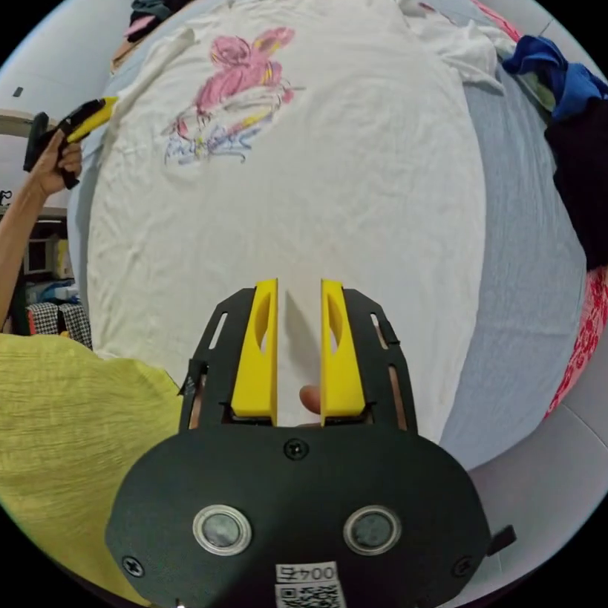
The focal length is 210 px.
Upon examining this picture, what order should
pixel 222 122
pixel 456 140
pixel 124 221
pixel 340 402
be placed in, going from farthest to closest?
pixel 124 221 > pixel 222 122 > pixel 456 140 > pixel 340 402

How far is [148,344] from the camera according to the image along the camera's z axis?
10.82 inches

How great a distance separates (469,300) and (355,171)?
0.591ft

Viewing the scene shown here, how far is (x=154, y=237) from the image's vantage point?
0.777ft

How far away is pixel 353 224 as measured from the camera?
0.625 feet

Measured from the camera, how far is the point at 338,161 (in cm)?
18.0

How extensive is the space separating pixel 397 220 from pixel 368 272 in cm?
6.0

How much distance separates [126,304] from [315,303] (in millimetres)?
315

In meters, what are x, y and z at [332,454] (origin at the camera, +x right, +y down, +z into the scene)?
(0.007, 0.039, 0.046)

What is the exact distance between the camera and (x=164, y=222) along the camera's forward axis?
0.751ft

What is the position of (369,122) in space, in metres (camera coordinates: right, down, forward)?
(0.071, -0.194, 0.163)

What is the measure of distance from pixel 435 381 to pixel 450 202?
7.76 inches

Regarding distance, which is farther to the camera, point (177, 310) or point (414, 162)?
point (177, 310)

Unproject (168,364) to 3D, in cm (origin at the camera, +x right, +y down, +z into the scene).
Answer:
(-20.7, 9.6, 27.2)

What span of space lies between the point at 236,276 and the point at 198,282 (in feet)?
0.18

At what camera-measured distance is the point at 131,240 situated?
0.811ft

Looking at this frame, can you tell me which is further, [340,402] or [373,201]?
[373,201]

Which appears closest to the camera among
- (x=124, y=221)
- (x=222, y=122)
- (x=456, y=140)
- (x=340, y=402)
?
(x=340, y=402)

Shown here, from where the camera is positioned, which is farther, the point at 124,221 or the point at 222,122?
the point at 124,221

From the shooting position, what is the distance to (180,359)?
0.26m

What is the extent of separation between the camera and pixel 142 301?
10.31 inches

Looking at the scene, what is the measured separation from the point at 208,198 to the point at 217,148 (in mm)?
66

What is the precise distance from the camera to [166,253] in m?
0.24
